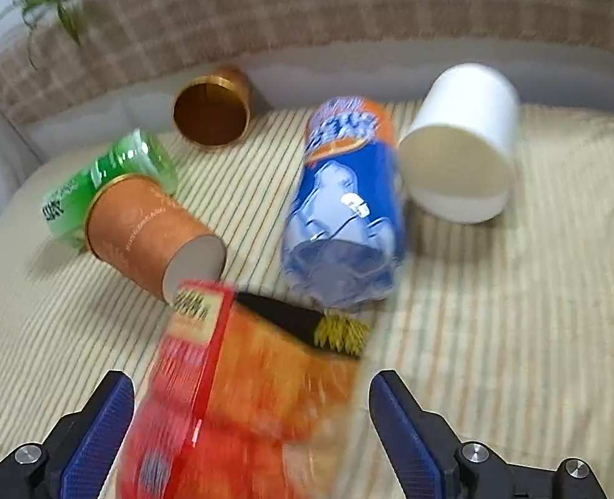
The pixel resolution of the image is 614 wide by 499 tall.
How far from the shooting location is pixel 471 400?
6.54 inches

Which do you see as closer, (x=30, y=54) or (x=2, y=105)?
(x=30, y=54)

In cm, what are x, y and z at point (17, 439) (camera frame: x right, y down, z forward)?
(-20.8, 13.9, 19.6)

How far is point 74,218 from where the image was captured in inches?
11.09

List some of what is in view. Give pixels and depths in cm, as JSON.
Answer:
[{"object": "red-orange cup", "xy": [140, 233], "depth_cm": 21.2}]

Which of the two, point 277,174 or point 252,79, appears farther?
point 252,79

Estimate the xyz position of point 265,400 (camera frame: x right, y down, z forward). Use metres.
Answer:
(-0.012, 0.046, 0.110)

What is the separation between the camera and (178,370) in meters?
0.112

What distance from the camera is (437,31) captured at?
28.5 cm

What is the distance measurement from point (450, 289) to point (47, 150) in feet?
1.973

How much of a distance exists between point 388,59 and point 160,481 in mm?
356

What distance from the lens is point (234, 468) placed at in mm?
100

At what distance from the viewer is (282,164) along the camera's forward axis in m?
0.310

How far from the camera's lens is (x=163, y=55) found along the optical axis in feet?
1.157

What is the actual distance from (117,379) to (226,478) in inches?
1.73

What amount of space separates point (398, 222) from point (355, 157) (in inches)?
1.69

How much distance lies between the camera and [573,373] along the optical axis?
6.18 inches
